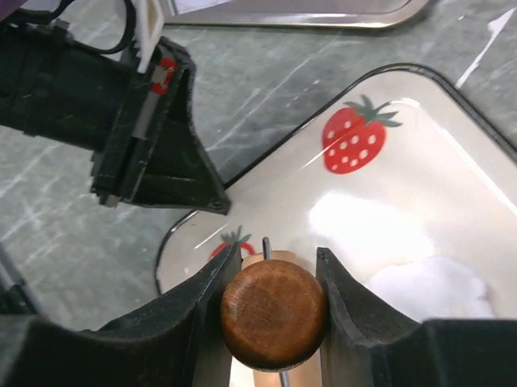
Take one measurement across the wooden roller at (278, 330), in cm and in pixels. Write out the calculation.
True size ≈ 2.5 cm
Edge pixels: (223, 330), (324, 330)
Size in pixels = 324 − 223 = 101 px
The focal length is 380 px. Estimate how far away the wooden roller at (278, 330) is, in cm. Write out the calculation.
Depth = focal length × true size / size in pixels = 380 × 2.5 / 101 = 9.4 cm
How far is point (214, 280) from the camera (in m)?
0.104
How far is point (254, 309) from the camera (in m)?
0.094
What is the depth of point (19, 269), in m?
0.401
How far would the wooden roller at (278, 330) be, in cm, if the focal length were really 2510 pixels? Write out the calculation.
Depth = focal length × true size / size in pixels = 2510 × 2.5 / 101 = 62.1 cm
